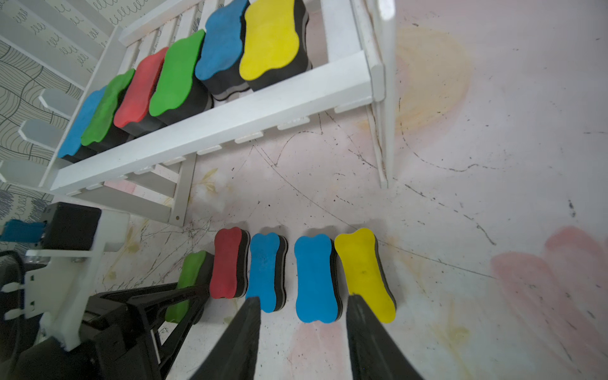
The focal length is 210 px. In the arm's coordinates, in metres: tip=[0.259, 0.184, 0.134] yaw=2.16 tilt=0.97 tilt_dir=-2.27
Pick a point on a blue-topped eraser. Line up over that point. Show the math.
Blue-topped eraser: at (269, 246)
Going straight down, the gripper lands at: (351, 302)
Offset right in the image ~ -0.078 m
Offset up in the image ~ 0.049 m
Image right, in the arm's axes = (cos(yaw), sin(yaw)) = (cos(2.16), sin(2.16)) = (-0.556, 0.831)
Image up, in the arm's axes = (-sin(yaw), cos(yaw)) = (-0.831, -0.556)
Move = offset right * image right + offset up * image up = -0.078 * (-0.556, 0.831) + 0.049 * (-0.831, -0.556) = (0.003, -0.092) m
New position = tip + move = (0.259, 0.184) + (0.003, -0.092) = (0.262, 0.092) m
Length of the move = sqrt(0.003**2 + (-0.092)**2) = 0.092 m
Lined up to begin with (within 0.02 m)? 0.092 >= 0.02, so no
